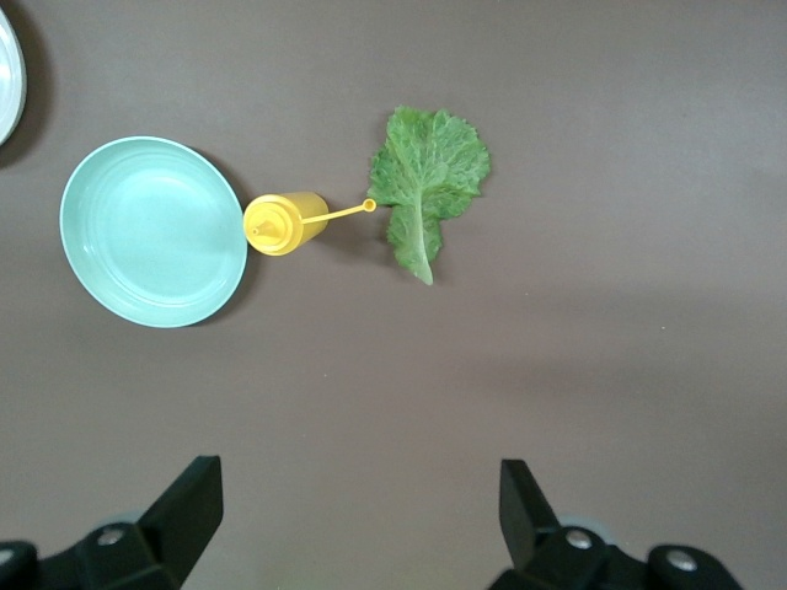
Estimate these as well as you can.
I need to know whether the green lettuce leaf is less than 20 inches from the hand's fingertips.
Yes.
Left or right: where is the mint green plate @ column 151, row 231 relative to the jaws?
Left.
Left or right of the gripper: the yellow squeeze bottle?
Left.
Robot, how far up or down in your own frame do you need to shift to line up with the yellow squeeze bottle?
3.6 inches up.
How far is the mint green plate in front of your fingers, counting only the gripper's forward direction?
About 14.2 inches.
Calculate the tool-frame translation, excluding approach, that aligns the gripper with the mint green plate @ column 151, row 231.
9.8 inches left, 3.5 inches up.
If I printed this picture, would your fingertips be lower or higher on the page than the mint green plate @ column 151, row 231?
Lower.
